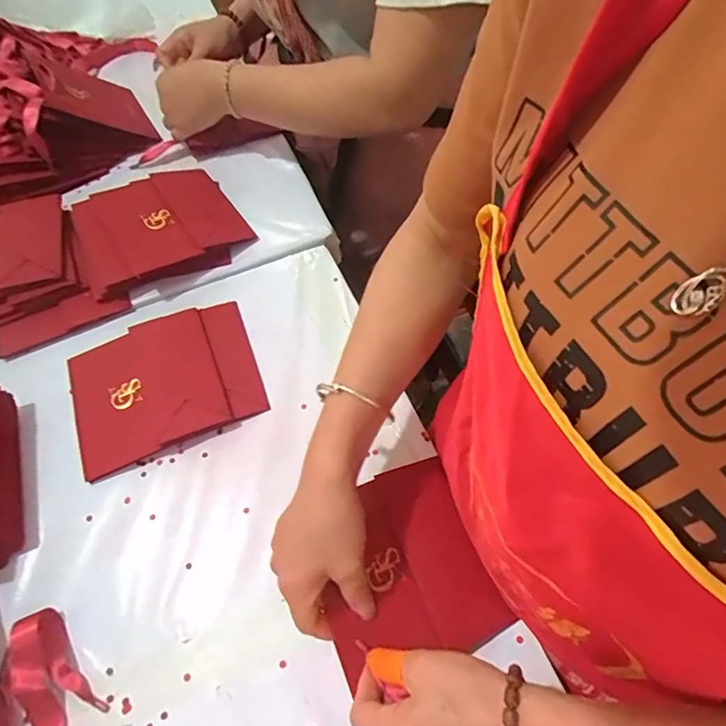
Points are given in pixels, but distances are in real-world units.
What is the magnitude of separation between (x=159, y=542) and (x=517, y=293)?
374 millimetres

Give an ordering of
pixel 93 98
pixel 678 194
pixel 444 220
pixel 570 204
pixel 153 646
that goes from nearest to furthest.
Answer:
pixel 678 194
pixel 570 204
pixel 444 220
pixel 153 646
pixel 93 98

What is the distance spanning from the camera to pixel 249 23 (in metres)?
0.70

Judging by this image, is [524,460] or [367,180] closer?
[524,460]

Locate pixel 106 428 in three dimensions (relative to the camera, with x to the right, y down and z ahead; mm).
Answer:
(-240, 61, 461)

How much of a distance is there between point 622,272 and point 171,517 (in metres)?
0.40

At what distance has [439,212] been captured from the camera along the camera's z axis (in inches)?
12.61

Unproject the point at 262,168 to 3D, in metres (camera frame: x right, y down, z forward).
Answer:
(-0.131, -0.254, 0.642)

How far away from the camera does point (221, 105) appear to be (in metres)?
0.60

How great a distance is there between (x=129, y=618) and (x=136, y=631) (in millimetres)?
12

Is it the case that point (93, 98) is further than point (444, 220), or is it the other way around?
point (93, 98)

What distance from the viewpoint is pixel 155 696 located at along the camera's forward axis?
1.190 ft

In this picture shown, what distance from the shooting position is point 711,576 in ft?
0.47

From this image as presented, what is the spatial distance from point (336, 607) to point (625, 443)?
26.5 cm

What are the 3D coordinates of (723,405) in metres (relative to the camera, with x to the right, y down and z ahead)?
(0.099, 0.012, 0.136)

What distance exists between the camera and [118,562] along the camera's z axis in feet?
1.34

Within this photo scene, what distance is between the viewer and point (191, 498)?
0.43 m

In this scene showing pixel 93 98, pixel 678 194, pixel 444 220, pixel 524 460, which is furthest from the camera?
pixel 93 98

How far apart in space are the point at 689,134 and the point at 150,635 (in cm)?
45.1

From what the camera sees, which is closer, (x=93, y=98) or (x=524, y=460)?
(x=524, y=460)

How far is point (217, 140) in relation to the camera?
2.119 feet

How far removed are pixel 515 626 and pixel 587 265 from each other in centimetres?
31.5

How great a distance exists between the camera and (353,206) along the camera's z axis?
0.70m
